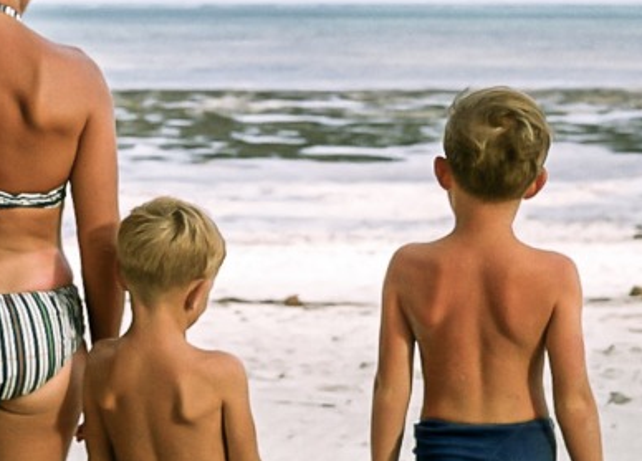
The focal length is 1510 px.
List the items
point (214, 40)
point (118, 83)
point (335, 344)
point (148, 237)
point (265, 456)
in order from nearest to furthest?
point (148, 237), point (265, 456), point (335, 344), point (118, 83), point (214, 40)

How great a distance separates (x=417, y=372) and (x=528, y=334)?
14.0ft

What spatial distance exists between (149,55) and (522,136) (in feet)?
174

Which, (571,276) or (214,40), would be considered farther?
(214,40)

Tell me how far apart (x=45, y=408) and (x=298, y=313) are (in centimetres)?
559

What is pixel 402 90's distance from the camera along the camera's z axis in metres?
33.3

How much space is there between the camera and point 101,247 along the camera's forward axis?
2823mm

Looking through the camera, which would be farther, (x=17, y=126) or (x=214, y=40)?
(x=214, y=40)

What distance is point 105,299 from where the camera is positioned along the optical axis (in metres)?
2.87

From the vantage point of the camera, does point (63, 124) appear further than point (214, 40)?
No

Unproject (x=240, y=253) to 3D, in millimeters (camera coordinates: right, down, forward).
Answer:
(-579, 167, 10906)

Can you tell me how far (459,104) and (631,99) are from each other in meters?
27.9

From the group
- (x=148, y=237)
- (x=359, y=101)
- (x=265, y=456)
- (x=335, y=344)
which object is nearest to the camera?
(x=148, y=237)

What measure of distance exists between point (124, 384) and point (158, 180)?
13.4 metres

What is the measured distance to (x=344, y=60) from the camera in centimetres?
5018

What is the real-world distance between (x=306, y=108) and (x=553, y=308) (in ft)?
81.0

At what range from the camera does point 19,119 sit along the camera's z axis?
2727 millimetres

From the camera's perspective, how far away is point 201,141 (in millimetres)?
20484

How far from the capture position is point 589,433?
2767 mm

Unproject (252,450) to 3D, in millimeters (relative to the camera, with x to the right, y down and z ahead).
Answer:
(-128, 408, 2817)

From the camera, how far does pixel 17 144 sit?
8.96 ft

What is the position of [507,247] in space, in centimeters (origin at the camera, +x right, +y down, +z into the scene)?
(33, 3, 274)

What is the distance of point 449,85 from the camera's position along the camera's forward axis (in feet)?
122
